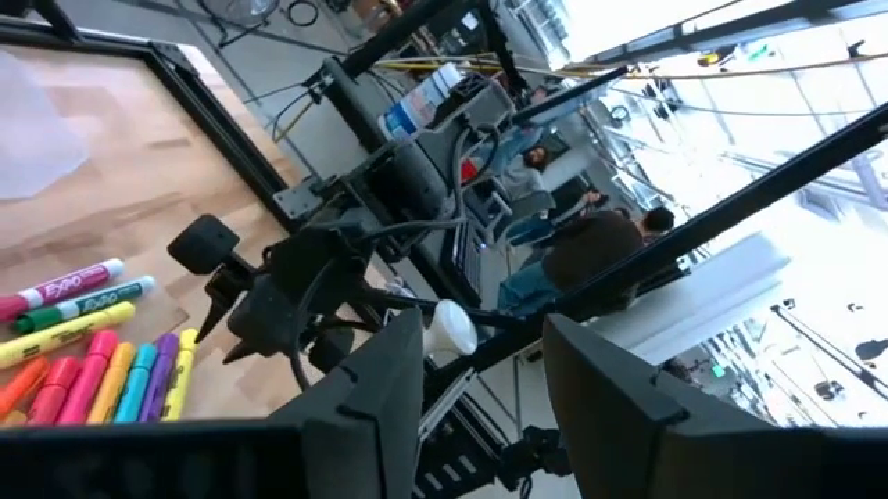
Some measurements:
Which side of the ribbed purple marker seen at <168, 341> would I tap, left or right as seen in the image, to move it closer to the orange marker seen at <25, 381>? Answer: right
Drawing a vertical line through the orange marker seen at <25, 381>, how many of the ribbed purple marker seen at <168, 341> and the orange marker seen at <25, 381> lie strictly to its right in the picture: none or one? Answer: one
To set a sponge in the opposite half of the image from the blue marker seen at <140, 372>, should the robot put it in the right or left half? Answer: right
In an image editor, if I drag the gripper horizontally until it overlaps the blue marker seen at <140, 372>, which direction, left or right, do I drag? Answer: left
